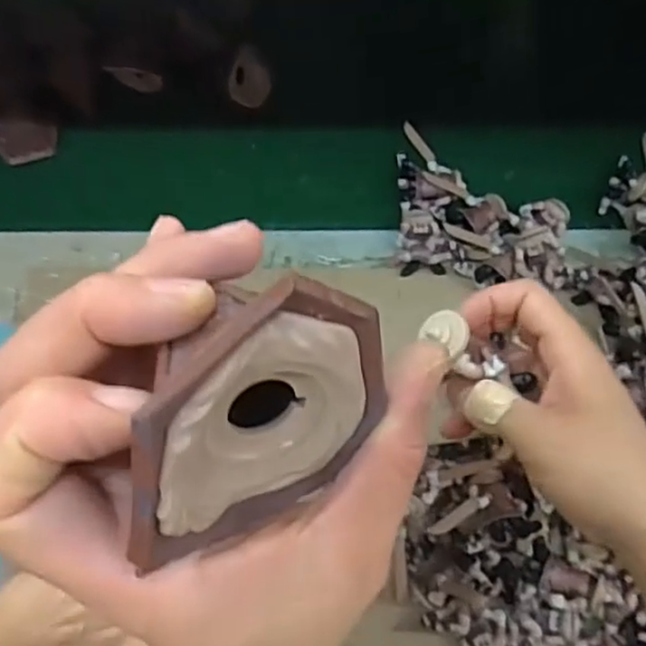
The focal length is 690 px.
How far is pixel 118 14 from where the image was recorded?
617mm

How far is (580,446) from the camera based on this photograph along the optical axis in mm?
287

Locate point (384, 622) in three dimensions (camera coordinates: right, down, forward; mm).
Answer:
(48, 236, 545)

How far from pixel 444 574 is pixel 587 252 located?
0.314 metres

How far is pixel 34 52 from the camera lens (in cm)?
61.4

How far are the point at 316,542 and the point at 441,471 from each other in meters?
0.389

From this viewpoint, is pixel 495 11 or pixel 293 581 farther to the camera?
pixel 495 11

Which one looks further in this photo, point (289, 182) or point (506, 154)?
point (506, 154)

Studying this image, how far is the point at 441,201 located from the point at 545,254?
10.8 centimetres

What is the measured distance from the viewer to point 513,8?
32.99 inches

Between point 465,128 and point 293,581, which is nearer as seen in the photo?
point 293,581

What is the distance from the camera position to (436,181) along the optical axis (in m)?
0.618

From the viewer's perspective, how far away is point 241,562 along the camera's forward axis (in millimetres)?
153

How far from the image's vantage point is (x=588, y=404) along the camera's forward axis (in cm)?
29.0

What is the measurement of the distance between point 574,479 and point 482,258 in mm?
339

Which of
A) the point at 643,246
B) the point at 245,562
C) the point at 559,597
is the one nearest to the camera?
the point at 245,562

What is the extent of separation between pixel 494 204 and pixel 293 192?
0.188m

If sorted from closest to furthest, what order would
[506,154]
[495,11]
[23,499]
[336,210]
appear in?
[23,499] → [336,210] → [495,11] → [506,154]

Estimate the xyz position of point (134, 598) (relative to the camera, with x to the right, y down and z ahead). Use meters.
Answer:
(-0.039, 0.056, 0.141)

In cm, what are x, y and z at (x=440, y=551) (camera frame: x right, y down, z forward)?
(9.1, 17.8, 53.7)

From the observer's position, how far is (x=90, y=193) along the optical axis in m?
0.662

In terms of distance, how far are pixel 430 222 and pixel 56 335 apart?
506mm

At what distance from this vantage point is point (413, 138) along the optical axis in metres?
0.634
